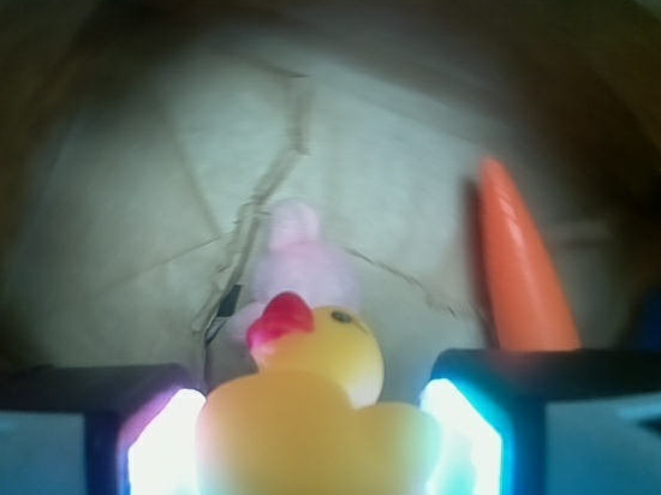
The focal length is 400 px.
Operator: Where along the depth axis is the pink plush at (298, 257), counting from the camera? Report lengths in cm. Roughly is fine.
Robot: 13 centimeters
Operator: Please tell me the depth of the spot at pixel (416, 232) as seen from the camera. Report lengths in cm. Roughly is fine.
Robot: 17 centimeters
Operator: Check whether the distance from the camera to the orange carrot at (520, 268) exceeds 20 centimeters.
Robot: nope
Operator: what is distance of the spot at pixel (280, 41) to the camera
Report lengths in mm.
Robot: 164 millimeters
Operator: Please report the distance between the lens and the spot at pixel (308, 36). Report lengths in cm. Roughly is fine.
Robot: 16 centimeters
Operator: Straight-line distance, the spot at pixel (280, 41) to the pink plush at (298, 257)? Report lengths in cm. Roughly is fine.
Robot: 10 centimeters
